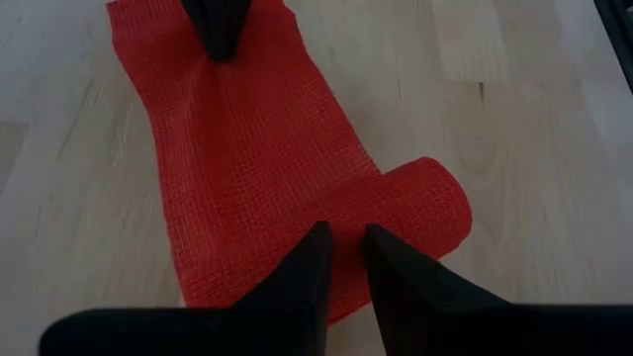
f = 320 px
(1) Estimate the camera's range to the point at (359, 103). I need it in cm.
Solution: 16.3 cm or so.
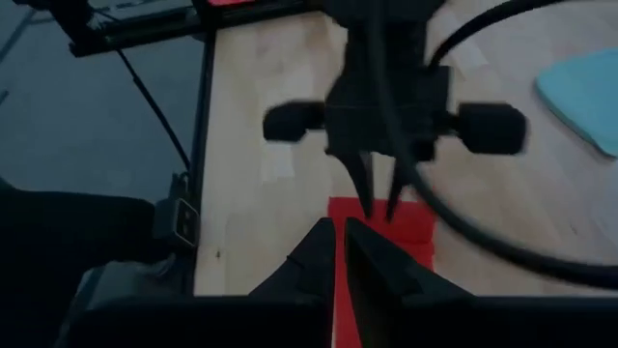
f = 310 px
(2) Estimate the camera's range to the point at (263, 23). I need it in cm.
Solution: 60.2 cm or so.
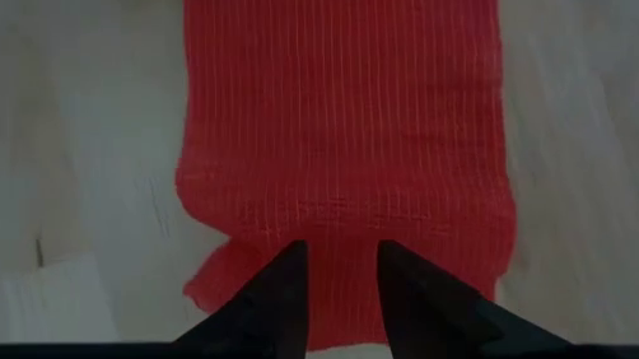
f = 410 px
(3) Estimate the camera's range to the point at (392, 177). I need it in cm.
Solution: 12.3 cm or so.
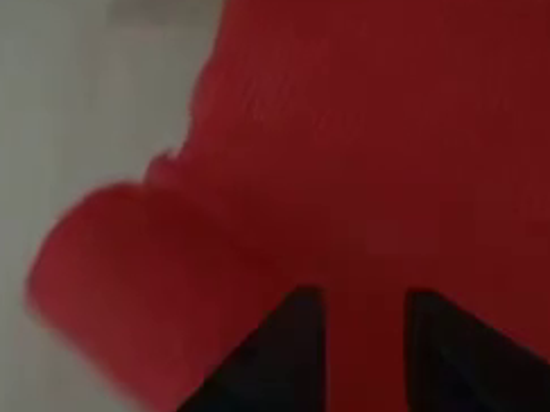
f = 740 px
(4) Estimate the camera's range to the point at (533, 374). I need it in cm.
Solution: 7.6 cm or so.
